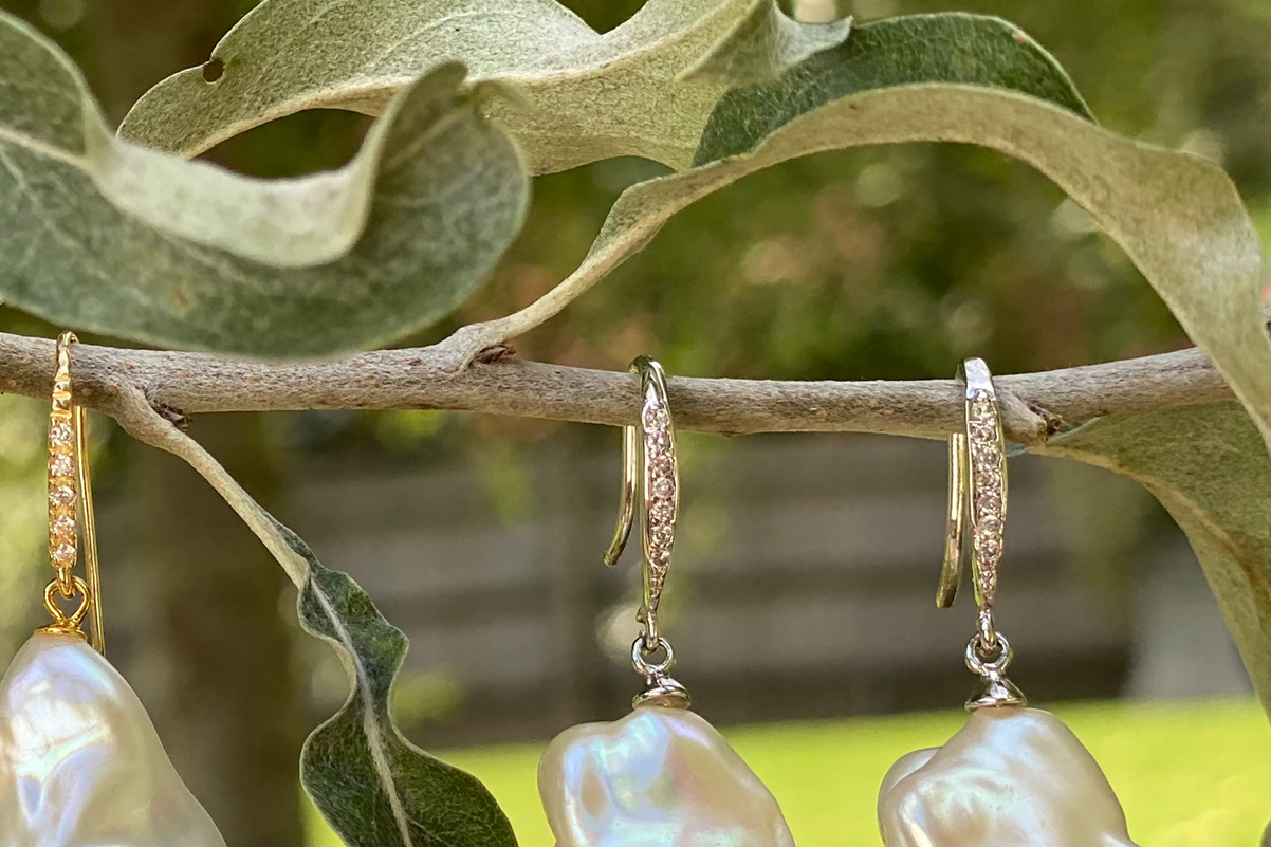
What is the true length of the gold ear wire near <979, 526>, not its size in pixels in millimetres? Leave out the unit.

19

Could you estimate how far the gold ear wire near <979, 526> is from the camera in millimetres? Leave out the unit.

161

